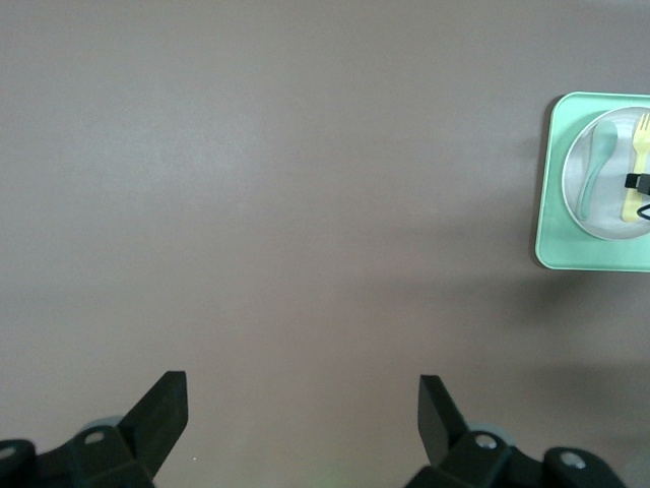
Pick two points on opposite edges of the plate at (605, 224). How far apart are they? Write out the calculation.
True size: about 18.9 cm
Edges: (605, 113), (605, 239)
Apparent size = 239 - 113 = 126 px
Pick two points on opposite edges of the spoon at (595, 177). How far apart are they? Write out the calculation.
True size: about 14.5 cm
Edges: (586, 219), (608, 121)
Apparent size = sqrt((608 - 586)^2 + (219 - 121)^2) = 100 px
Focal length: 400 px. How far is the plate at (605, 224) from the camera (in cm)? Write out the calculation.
Depth = focal length * true size / apparent size = 400 * 18.9 / 126 = 60.0 cm
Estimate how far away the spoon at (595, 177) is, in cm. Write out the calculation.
Depth = focal length * true size / apparent size = 400 * 14.5 / 100 = 58.0 cm
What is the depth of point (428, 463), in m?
0.67
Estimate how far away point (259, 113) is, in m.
0.57
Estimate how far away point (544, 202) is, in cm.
60.6
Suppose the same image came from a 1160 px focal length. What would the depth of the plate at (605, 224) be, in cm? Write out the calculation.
Depth = focal length * true size / apparent size = 1160 * 18.9 / 126 = 174.0 cm
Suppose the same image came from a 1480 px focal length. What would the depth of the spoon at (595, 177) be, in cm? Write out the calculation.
Depth = focal length * true size / apparent size = 1480 * 14.5 / 100 = 214.6 cm
